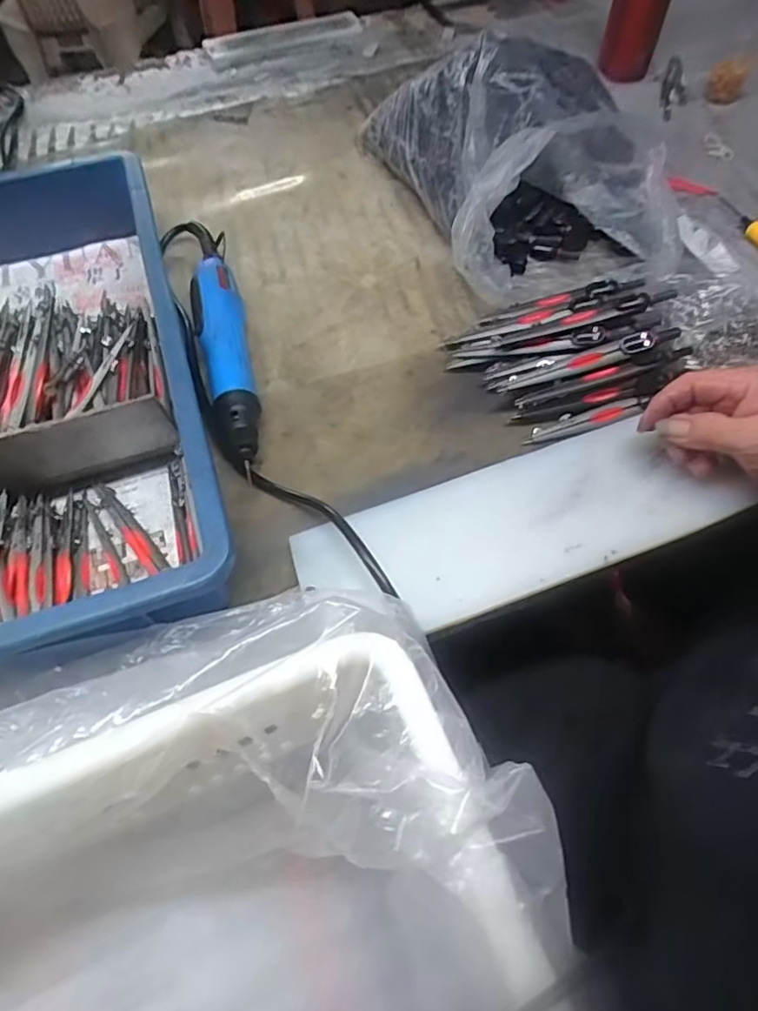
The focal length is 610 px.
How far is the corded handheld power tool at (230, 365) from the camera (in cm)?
47.5
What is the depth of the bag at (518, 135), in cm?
54.8
